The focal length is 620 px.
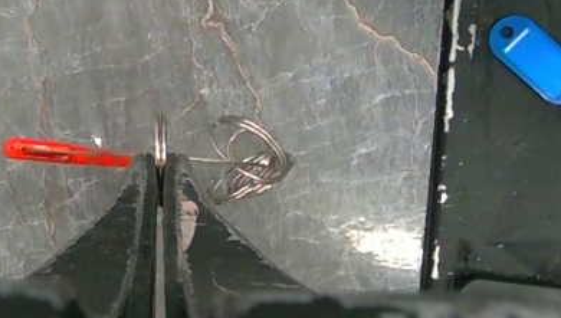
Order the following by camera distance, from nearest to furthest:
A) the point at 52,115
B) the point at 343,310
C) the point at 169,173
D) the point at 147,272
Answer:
the point at 343,310 → the point at 147,272 → the point at 169,173 → the point at 52,115

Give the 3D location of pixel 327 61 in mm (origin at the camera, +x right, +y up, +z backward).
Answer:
(21, 47, -303)

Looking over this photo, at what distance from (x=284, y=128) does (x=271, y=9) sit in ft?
0.190

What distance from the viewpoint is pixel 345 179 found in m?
0.308

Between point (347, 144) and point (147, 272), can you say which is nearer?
point (147, 272)

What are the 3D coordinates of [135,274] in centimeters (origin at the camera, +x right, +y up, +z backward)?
(-1.9, -1.5, -8.2)

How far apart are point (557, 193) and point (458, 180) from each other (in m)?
0.043

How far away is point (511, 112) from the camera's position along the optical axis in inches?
12.13

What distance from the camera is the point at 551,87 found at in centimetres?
30.3

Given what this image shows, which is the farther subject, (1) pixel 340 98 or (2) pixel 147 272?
(1) pixel 340 98

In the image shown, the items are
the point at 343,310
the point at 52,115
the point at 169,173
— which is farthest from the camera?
the point at 52,115

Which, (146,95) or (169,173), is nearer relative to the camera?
(169,173)

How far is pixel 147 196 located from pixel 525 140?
237 millimetres

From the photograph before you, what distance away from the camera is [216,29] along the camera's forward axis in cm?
29.9

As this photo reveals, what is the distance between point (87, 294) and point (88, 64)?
0.797ft

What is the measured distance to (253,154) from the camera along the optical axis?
30.5cm

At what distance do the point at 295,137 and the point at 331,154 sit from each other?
1.9 centimetres

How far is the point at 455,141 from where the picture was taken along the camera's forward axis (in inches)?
12.14

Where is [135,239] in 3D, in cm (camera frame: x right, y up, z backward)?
(-2.2, -1.2, -9.4)

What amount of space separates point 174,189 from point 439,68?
0.216 m

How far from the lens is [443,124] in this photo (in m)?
0.308

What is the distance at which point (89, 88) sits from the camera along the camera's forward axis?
0.297 m

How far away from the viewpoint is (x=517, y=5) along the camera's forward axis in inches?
12.02
